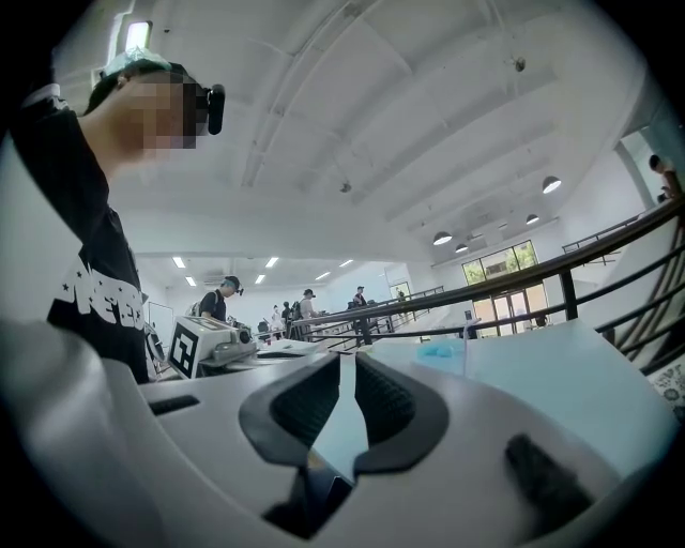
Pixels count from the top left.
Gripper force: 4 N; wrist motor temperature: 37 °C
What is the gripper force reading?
The gripper force is 4 N.
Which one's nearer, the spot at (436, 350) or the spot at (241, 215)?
The spot at (436, 350) is nearer.
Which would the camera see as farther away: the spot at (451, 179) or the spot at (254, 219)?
Farther: the spot at (451, 179)
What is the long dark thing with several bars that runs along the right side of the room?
A railing
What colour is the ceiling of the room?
White or pale grey
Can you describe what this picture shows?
A fisheye view over a gripper's jaws in a large white room, with a person in a cap and black top standing close on the left, other people further back, and a dark railing on the right.
